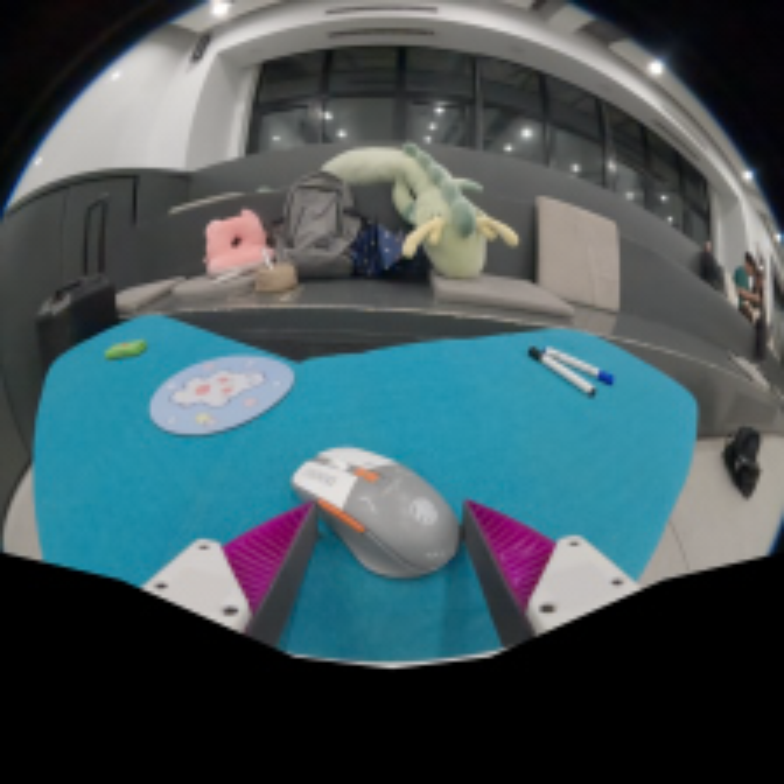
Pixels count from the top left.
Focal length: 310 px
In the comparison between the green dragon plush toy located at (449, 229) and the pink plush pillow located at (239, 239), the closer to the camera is the green dragon plush toy.
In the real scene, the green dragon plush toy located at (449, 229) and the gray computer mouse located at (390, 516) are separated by 921 millimeters, point to point.
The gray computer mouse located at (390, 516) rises 42 millimeters from the table.
